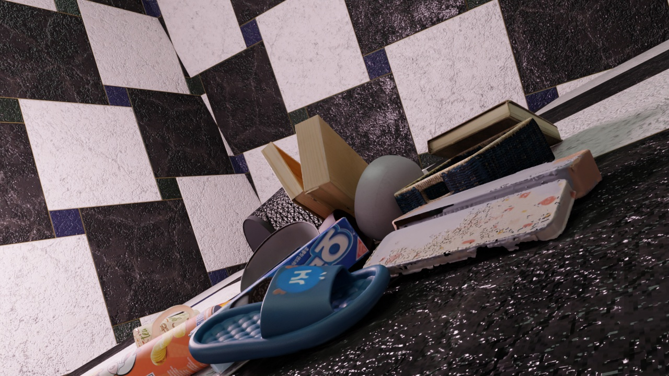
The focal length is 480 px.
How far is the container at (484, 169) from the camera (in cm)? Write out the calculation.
Endpoints: (400, 208), (545, 137)
Actual size ≈ 22.2 cm
Size in the image = √((545 − 400)² + (208 − 137)²) = 161 px
Depth = focal length × actual size ÷ size in the image = 480 × 22.2 ÷ 161 = 66.2 cm
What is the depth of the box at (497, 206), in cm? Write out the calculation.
Endpoints: (365, 263), (595, 184)
Actual size ≈ 24.1 cm
Size in the image = √((595 − 365)² + (263 − 184)²) = 243 px
Depth = focal length × actual size ÷ size in the image = 480 × 24.1 ÷ 243 = 47.6 cm
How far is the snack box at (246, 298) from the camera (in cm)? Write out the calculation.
Endpoints: (210, 368), (362, 241)
Actual size ≈ 23.8 cm
Size in the image = √((362 − 210)² + (368 − 241)²) = 198 px
Depth = focal length × actual size ÷ size in the image = 480 × 23.8 ÷ 198 = 57.7 cm
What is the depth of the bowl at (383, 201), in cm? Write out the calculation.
Endpoints: (405, 157), (364, 234)
Actual size ≈ 13.1 cm
Size in the image = √((405 − 364)² + (234 − 157)²) = 87 px
Depth = focal length × actual size ÷ size in the image = 480 × 13.1 ÷ 87 = 72.3 cm
